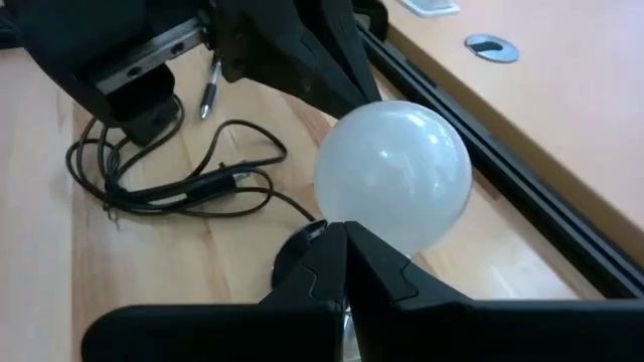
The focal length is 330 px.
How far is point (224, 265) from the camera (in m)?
0.229
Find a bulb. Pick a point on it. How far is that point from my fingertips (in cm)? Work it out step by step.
Where the fingertips would meet: at (353, 236), depth ~ 10.9 cm
Bulb: at (392, 172), depth ~ 12.0 cm
Forward = object depth - fingertip depth = 12.0 - 10.9 = 1.1 cm
Right of the fingertips ~ 1.6 cm
Down from the fingertips ~ -2.1 cm
Distance = sqrt(forward**2 + right**2 + down**2) = sqrt(1.1**2 + 1.6**2 + (-2.1)**2) = 2.9 cm
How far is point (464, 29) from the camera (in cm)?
48.6
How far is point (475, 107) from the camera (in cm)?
38.1
